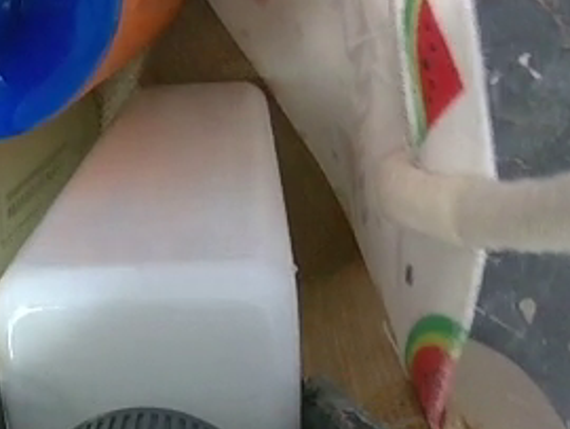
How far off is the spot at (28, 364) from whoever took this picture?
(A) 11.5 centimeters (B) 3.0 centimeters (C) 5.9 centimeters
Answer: (A)
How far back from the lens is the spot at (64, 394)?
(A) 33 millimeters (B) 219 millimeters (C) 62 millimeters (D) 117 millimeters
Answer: (D)
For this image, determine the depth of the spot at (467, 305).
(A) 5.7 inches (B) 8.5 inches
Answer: (A)
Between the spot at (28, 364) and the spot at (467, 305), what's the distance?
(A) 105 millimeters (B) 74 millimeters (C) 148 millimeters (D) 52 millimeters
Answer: (B)
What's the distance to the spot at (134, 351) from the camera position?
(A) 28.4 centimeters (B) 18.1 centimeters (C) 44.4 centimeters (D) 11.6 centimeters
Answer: (D)
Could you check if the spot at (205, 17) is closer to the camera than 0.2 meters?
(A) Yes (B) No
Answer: (B)
